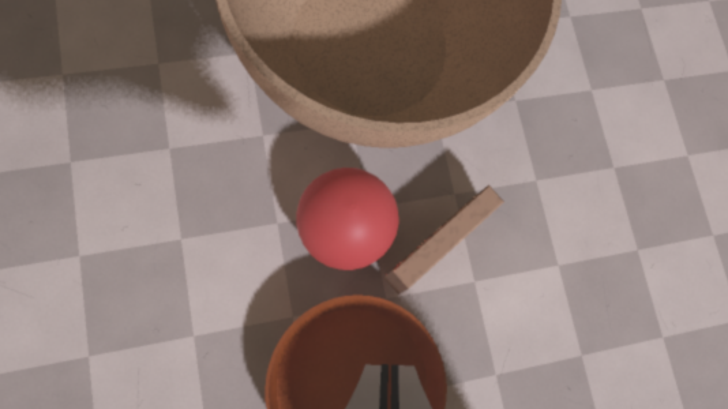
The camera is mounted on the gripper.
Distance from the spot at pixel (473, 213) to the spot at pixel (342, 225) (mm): 60
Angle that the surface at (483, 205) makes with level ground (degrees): 0
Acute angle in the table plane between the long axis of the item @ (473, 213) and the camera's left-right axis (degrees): 41
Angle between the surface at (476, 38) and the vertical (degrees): 36
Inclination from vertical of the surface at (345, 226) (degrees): 68
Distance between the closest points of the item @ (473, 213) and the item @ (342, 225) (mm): 7
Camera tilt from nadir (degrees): 15
